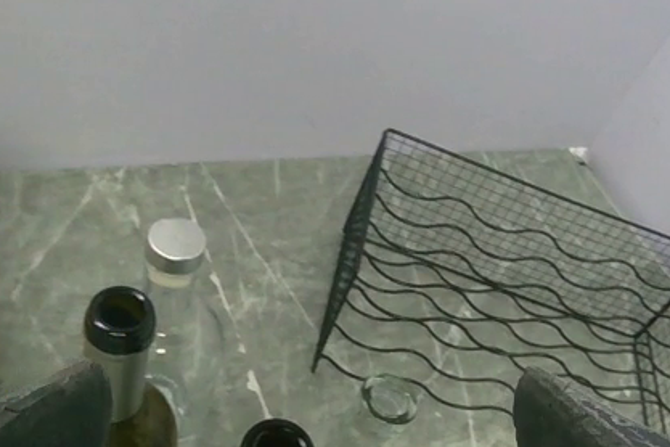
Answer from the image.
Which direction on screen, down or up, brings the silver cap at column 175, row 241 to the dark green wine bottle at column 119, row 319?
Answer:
Down.
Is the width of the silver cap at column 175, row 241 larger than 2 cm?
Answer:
Yes.
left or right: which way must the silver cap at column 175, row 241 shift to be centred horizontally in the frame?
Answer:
Right.
